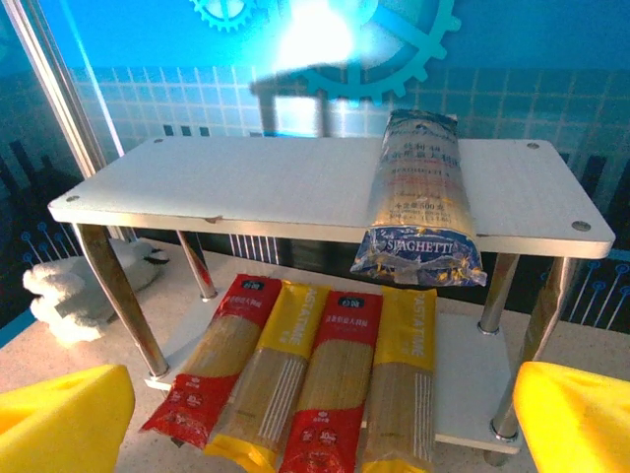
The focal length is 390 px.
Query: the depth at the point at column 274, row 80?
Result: approx. 61.8 centimetres
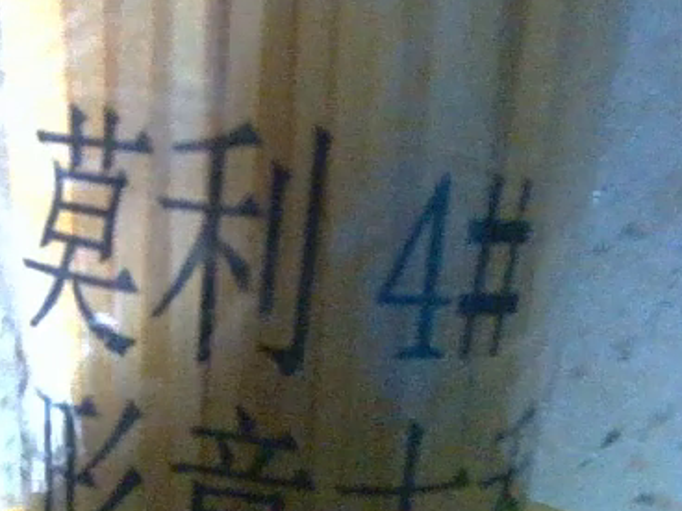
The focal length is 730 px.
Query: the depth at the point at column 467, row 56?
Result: approx. 5.1 centimetres
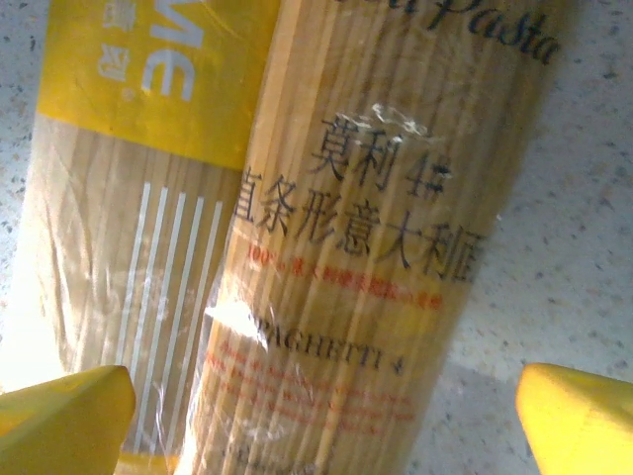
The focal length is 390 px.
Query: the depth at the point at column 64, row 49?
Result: approx. 11.6 centimetres
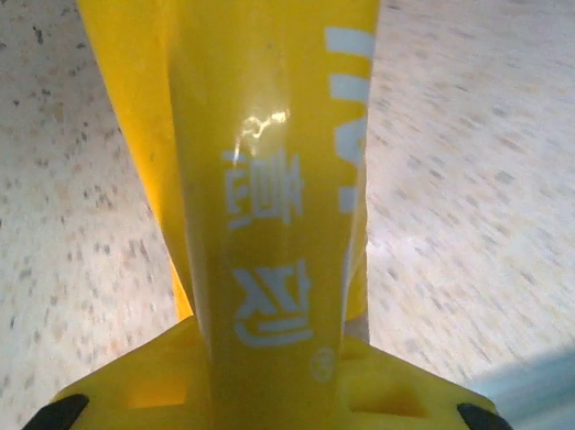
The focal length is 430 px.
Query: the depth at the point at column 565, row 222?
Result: approx. 20.5 centimetres
